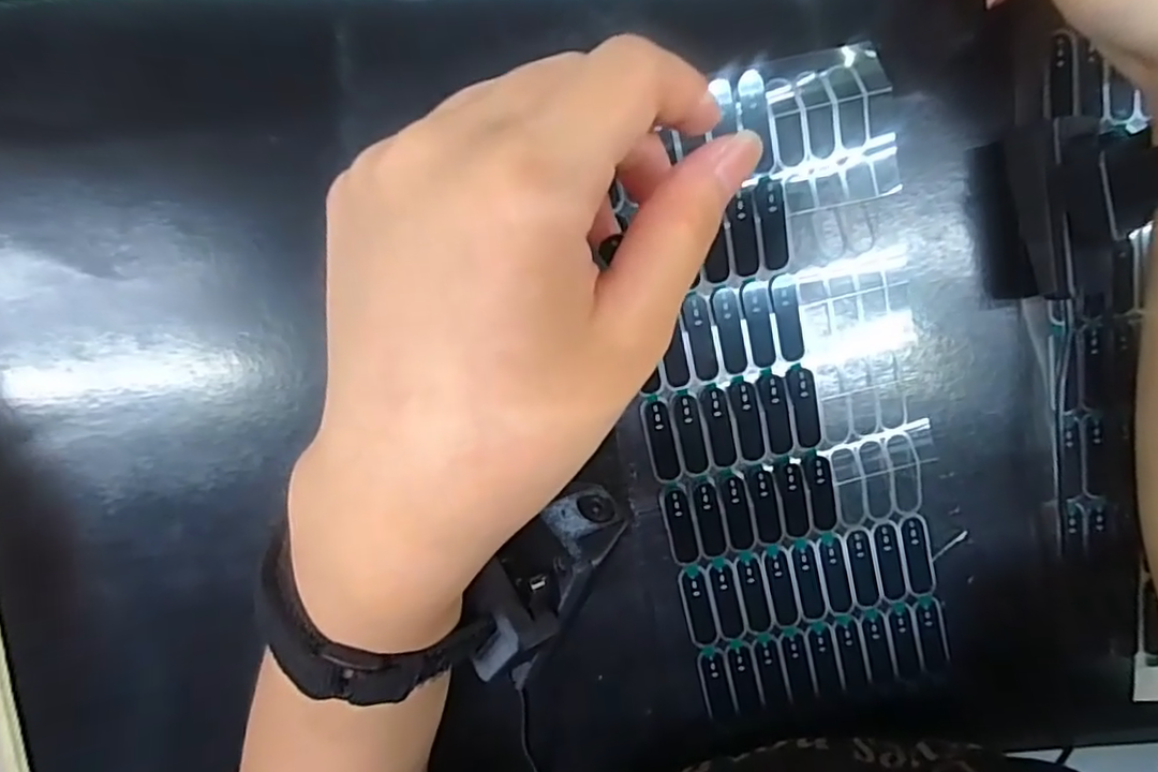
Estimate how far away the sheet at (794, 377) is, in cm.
30.2
